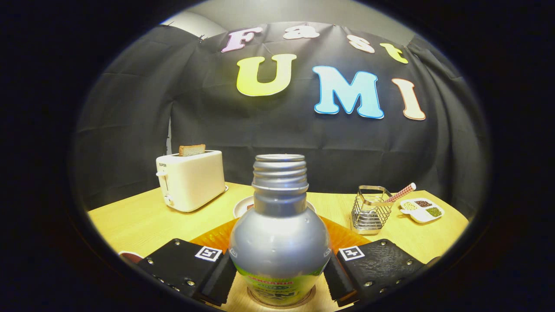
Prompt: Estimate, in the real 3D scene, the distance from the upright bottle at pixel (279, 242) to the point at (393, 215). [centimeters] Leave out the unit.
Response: 36.6

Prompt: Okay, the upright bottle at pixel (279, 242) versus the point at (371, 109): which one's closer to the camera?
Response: upright bottle at pixel (279, 242)

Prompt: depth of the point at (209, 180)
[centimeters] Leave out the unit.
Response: 37.5

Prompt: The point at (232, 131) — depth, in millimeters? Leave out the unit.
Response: 611

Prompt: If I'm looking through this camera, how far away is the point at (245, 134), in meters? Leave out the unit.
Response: 0.600

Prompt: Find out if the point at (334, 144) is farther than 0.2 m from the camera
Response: Yes

